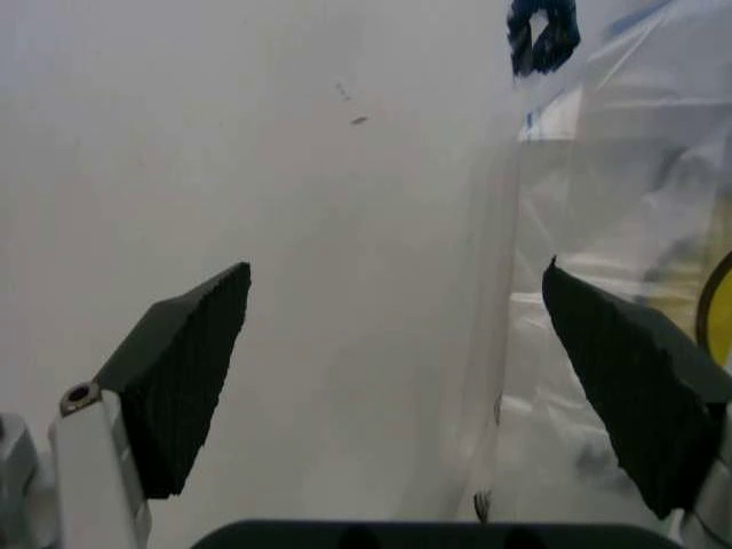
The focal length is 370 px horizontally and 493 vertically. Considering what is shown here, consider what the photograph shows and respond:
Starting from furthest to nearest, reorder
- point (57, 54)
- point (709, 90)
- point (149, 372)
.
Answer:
1. point (709, 90)
2. point (57, 54)
3. point (149, 372)

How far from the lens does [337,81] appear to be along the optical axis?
282 mm

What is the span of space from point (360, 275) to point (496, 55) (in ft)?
0.56

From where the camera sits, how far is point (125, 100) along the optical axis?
266 mm

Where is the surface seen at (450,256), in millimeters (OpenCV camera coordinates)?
(72, -13, 319)

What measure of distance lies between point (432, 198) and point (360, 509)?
227 mm

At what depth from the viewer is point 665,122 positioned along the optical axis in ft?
0.90

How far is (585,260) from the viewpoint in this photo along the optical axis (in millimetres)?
277

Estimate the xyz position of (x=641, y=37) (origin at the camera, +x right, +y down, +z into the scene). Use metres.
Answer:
(0.212, -0.139, 0.285)

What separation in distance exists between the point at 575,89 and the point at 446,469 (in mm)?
267

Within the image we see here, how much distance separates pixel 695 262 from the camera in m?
0.29

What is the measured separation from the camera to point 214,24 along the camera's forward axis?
26.3 cm

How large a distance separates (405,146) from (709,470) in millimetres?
251

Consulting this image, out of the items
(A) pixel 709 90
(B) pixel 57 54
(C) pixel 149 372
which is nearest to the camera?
(C) pixel 149 372

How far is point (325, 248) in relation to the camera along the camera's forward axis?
307 millimetres

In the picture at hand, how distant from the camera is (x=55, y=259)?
0.28 metres

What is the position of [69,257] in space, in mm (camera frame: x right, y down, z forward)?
(-232, -11, 284)

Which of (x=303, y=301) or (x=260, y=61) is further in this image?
(x=303, y=301)

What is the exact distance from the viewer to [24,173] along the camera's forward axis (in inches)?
10.57

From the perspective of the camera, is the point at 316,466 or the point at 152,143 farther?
the point at 316,466

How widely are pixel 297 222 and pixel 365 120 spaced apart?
0.08m

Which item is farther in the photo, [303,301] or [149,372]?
[303,301]

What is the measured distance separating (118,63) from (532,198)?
31.6cm
